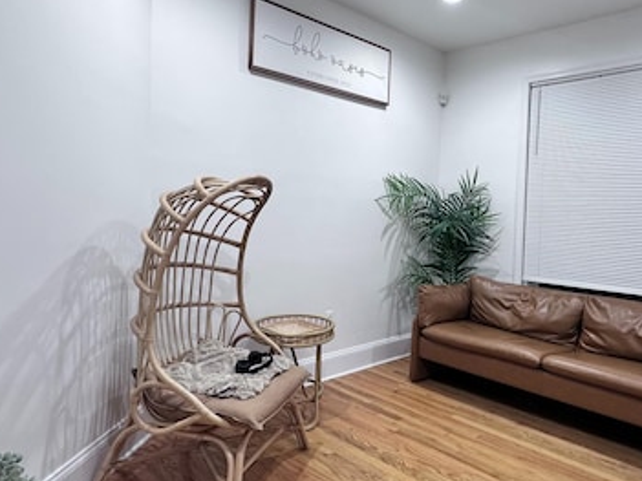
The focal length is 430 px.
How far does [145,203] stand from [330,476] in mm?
1692

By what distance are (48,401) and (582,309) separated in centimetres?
305

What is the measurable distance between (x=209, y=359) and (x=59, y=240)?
85cm

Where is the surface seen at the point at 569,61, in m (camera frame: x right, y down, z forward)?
(2.00, -1.43, 3.11)

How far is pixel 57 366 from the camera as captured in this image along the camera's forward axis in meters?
1.91

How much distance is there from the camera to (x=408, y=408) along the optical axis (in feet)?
9.21

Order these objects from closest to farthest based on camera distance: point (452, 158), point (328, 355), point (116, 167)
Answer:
point (116, 167) → point (328, 355) → point (452, 158)

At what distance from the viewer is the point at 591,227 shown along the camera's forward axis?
3019 millimetres

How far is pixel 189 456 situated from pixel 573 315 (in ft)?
8.39

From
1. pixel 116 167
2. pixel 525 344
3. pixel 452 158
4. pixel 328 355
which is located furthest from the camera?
pixel 452 158

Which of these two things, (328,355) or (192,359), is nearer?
(192,359)

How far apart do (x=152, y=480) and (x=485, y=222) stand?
2991mm

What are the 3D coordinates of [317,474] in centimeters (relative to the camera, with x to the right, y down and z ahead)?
(1, 113, 214)

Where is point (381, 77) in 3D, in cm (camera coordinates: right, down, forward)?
(53, -136, 347)

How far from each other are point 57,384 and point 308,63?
237 centimetres

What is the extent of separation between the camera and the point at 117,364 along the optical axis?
234 cm

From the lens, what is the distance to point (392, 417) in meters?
2.69

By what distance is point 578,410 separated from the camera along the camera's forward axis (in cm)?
271

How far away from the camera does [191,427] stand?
1.94 meters

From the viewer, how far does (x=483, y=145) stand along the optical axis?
3713mm

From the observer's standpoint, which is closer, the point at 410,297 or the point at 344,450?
the point at 344,450

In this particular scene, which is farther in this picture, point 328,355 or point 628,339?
point 328,355

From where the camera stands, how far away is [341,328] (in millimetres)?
3418
